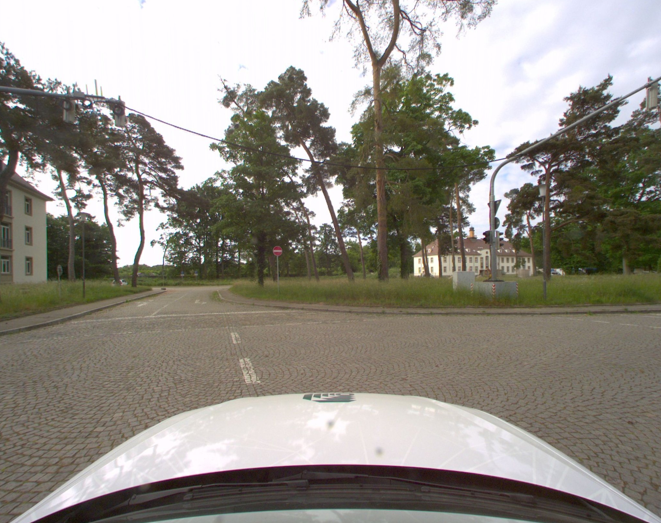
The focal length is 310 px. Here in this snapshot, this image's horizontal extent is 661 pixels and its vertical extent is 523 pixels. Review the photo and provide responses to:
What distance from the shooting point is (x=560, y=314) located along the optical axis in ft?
39.3

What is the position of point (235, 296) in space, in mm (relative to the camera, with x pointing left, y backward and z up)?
(7307, -23860, -2687)

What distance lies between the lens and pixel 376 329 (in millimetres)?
8841

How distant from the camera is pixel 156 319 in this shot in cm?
1154

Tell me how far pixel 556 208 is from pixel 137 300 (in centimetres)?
3444

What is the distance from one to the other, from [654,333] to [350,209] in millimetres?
23231

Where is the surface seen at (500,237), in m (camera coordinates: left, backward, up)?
(-8.04, -15.11, 1.11)

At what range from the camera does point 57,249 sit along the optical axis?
74.3 metres

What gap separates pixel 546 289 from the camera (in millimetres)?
14270

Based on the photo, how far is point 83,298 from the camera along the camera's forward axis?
18.5 meters

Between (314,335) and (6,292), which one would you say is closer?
(314,335)

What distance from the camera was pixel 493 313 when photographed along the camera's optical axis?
1248 centimetres

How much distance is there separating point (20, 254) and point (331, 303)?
39938 mm

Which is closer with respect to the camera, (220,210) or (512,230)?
(220,210)

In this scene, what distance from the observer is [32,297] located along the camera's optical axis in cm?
1487

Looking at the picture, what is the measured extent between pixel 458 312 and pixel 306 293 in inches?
324

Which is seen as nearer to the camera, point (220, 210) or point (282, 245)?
point (220, 210)

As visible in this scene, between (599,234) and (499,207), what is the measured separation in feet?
38.6

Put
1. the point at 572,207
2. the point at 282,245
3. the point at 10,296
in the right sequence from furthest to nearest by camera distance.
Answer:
the point at 572,207 → the point at 282,245 → the point at 10,296

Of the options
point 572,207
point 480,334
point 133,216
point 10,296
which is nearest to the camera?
point 480,334

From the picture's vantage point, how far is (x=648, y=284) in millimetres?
15120

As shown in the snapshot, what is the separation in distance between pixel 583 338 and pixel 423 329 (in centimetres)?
357

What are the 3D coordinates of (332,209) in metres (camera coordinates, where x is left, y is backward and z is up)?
(-0.13, -25.28, 4.08)
